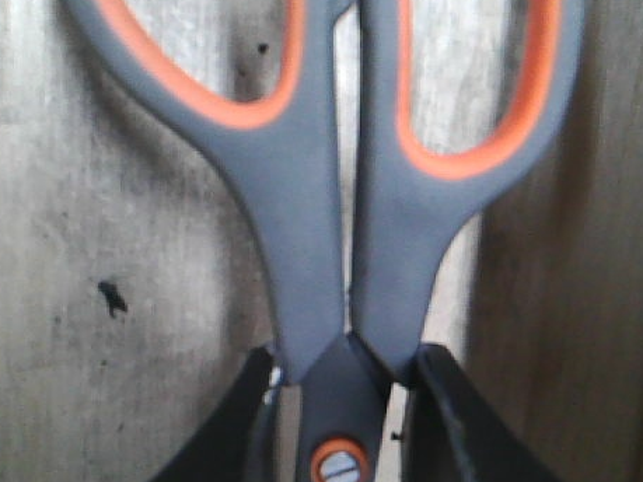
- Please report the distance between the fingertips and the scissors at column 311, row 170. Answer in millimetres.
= 40
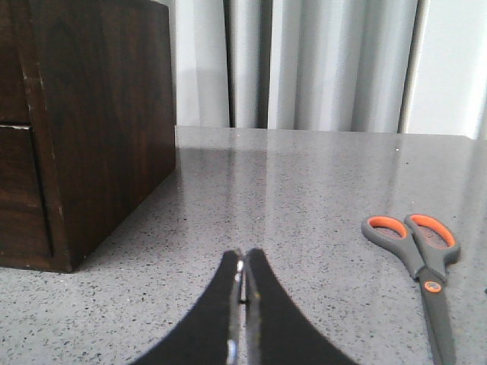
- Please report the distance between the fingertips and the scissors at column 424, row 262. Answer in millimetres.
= 232
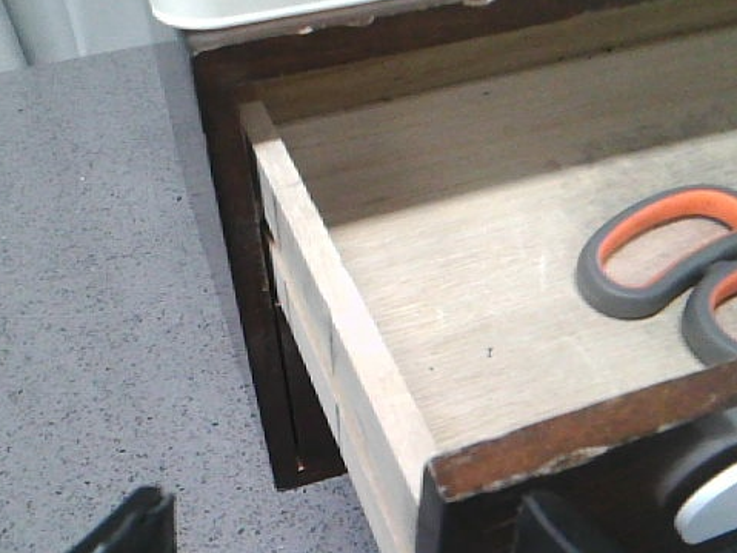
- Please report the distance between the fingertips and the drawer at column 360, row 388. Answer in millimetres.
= 59
